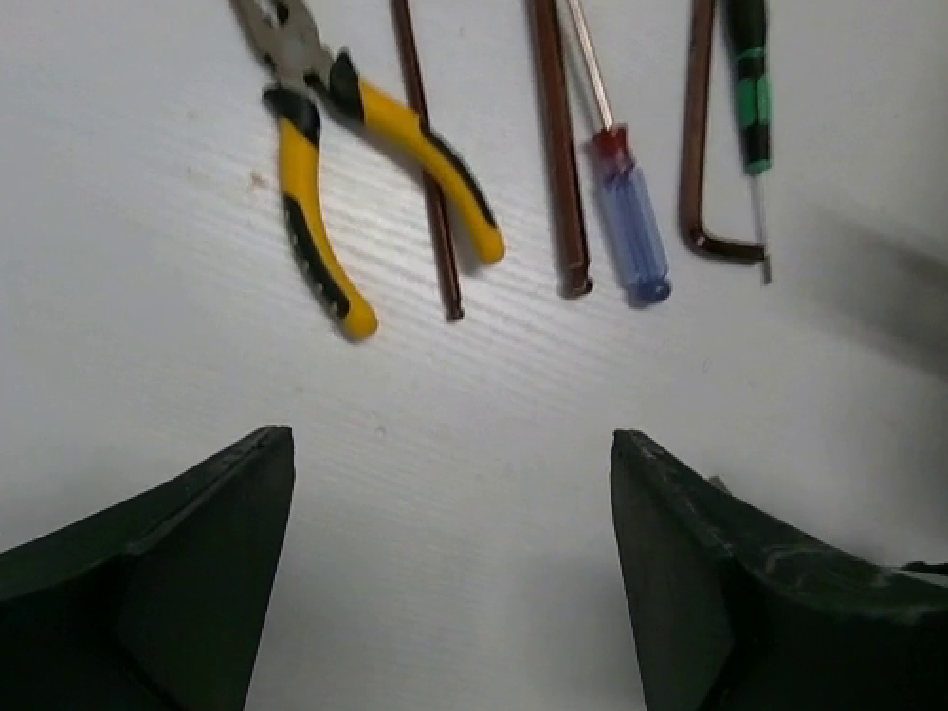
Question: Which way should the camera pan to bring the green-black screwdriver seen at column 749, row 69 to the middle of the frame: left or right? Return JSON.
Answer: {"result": "right"}

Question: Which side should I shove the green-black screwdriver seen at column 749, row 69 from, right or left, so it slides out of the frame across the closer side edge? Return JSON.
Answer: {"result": "left"}

